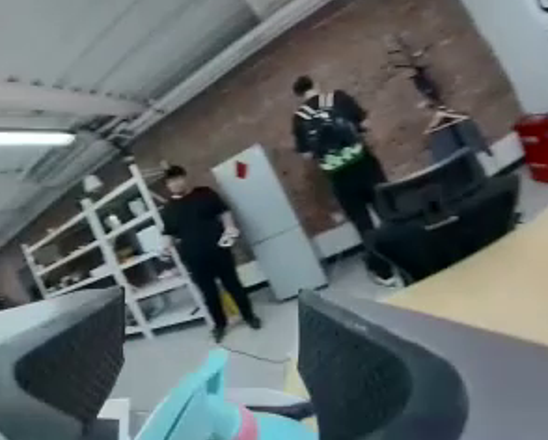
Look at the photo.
**Question:** Quick one: pixel x=140, y=88 nearer the lens than pixel x=425, y=230? (Y/N)
**Answer:** N

**Question:** Out of pixel x=414, y=261 and pixel x=233, y=120, which is closer in?
**Answer:** pixel x=414, y=261

**Question:** Does pixel x=161, y=62 fall at a range of less than 2m from the camera? (Y/N)
**Answer:** N

**Question:** Quick one: depth of pixel x=418, y=114?
**Answer:** 2.77m

**Question:** Straight-line distance, pixel x=414, y=261 to pixel x=140, y=88?
**Answer:** 3.33m

